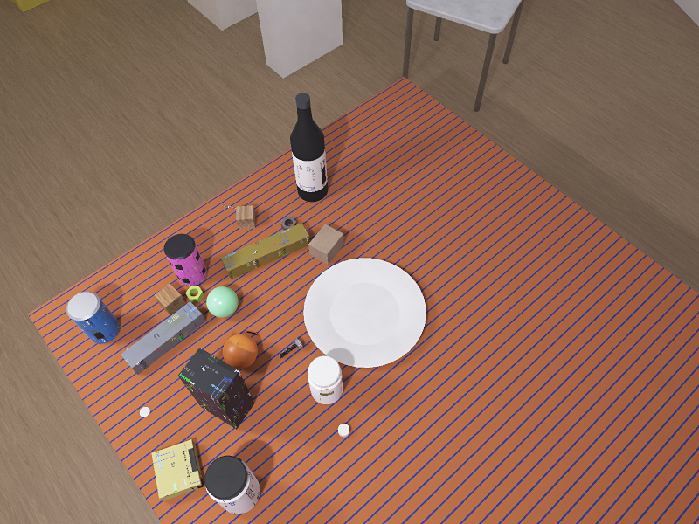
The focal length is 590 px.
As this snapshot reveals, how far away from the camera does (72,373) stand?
1221 millimetres

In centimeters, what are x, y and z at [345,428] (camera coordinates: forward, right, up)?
(114.0, -0.8, -32.3)

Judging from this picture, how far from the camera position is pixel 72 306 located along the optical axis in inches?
45.85

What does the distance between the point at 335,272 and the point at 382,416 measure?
33.8cm

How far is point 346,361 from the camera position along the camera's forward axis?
1.207 meters

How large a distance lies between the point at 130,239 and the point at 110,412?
1387mm

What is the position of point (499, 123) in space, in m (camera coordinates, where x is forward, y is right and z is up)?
(2.748, 0.701, 0.648)

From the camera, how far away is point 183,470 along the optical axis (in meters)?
1.088

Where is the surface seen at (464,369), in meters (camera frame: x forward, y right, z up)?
(1.211, 0.237, -0.223)

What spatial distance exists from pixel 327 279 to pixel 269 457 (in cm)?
39.9

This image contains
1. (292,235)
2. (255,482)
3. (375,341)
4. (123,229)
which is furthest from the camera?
(123,229)

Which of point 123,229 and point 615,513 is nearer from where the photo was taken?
point 615,513

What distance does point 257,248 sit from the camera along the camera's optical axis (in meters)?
1.331

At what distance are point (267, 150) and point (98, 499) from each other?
61.48 inches

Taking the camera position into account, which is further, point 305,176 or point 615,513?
point 305,176

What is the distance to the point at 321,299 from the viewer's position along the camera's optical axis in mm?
1290

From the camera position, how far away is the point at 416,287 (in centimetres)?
129.4

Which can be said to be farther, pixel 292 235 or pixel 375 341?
pixel 292 235

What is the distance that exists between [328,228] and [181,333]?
396mm

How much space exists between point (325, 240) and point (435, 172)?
36.3 centimetres

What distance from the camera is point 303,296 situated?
130.8 centimetres

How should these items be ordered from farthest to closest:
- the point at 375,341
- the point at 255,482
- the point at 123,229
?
1. the point at 123,229
2. the point at 375,341
3. the point at 255,482

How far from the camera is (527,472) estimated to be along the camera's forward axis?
1.103m
